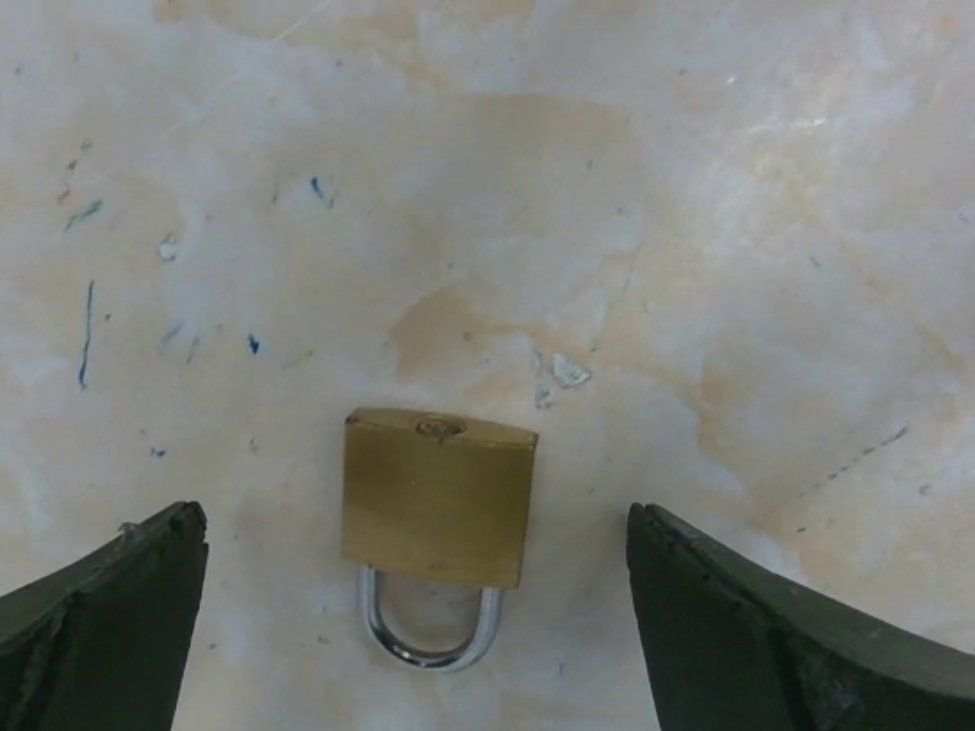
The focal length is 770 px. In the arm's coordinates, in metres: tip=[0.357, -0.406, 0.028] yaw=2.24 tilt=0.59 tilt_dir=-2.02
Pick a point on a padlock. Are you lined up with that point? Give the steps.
Padlock: pixel (437, 468)
Where the gripper would land: (418, 522)
Error right in the picture ≈ 0.003 m
Error up in the picture ≈ 0.012 m
Picture right, in the arm's axes = (cos(yaw), sin(yaw)) = (cos(2.24), sin(2.24)) = (-0.620, 0.784)
Picture up, in the arm's axes = (-sin(yaw), cos(yaw)) = (-0.784, -0.620)
Move = error right × picture right + error up × picture up = 0.003 × (-0.620, 0.784) + 0.012 × (-0.784, -0.620) = (-0.011, -0.005) m
Target = tip + move = (0.357, -0.406) + (-0.011, -0.005) = (0.346, -0.411) m
Distance to move = √((-0.011)² + (-0.005)²) = 0.012 m
Lined up (within 0.02 m)? 0.012 < 0.02, so yes
